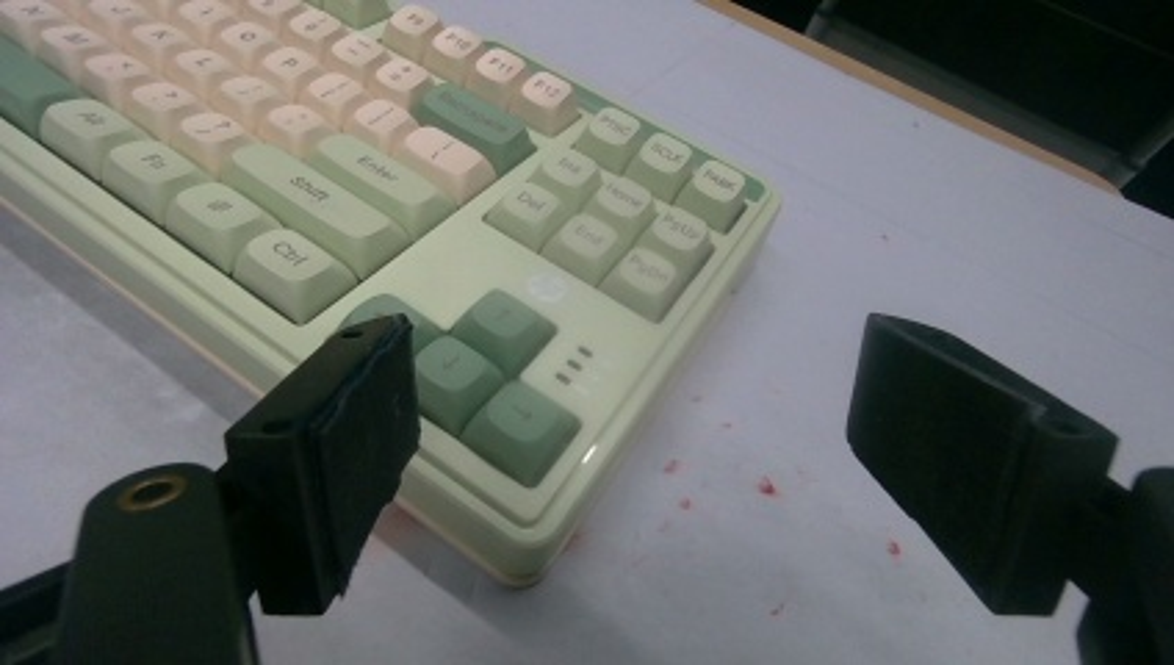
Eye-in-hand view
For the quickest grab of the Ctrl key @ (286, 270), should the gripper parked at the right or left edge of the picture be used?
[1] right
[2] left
[2] left
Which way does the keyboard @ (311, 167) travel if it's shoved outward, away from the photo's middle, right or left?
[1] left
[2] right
[1] left
